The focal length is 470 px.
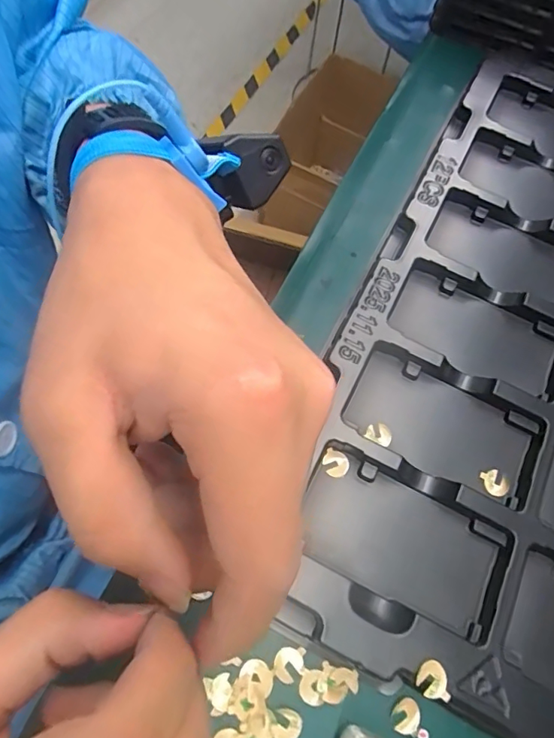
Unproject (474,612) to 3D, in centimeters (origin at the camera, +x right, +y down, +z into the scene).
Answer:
(12.1, 14.8, 28.9)

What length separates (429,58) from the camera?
510 millimetres

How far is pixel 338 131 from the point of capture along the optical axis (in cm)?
117.1

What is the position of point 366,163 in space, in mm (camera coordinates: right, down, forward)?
(88, -201, 452)

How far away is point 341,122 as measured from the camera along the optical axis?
1.145 metres

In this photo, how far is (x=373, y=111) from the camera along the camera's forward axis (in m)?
1.062

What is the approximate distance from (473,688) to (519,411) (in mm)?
175

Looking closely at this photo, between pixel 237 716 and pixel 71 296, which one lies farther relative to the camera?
pixel 237 716

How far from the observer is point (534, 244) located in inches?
16.00

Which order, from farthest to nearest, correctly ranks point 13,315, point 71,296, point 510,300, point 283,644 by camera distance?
point 510,300, point 283,644, point 13,315, point 71,296

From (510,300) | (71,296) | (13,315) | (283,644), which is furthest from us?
(510,300)

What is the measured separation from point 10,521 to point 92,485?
228mm

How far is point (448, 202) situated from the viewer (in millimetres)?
412

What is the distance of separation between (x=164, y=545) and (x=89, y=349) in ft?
0.189

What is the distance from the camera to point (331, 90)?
110.5 cm

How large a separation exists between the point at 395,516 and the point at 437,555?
34 millimetres

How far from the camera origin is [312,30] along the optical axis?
139.4 cm

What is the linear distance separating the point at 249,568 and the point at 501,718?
23.9cm

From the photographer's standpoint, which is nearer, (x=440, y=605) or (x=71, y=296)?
(x=71, y=296)

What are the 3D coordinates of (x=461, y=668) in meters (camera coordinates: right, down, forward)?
(0.105, 0.168, 0.268)

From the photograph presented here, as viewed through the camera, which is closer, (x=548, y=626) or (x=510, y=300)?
(x=548, y=626)

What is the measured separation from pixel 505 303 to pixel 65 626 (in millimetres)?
362

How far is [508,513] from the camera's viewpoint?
30.5 cm
